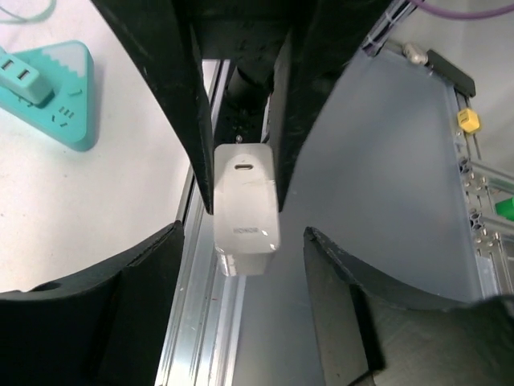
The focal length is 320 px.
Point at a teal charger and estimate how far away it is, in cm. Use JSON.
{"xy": [65, 116], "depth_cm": 36.7}
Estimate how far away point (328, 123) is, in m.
0.55
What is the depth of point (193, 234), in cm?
39.5
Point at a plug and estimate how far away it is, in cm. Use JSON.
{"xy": [20, 76], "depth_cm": 32.1}
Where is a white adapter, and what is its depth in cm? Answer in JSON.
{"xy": [246, 229], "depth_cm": 13.8}
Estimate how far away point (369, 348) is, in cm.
6.3
